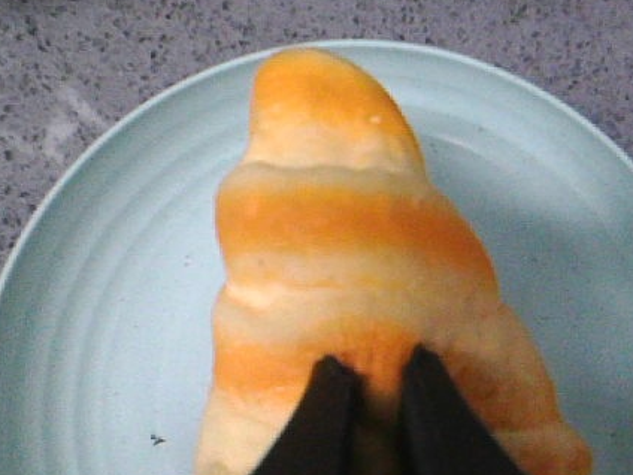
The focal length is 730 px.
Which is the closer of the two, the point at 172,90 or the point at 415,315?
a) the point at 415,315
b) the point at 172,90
a) the point at 415,315

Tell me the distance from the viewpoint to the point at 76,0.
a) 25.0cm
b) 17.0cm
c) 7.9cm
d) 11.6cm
a) 25.0cm

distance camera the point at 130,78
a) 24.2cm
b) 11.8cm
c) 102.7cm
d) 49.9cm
a) 24.2cm

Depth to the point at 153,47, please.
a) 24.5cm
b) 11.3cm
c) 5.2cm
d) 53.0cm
a) 24.5cm

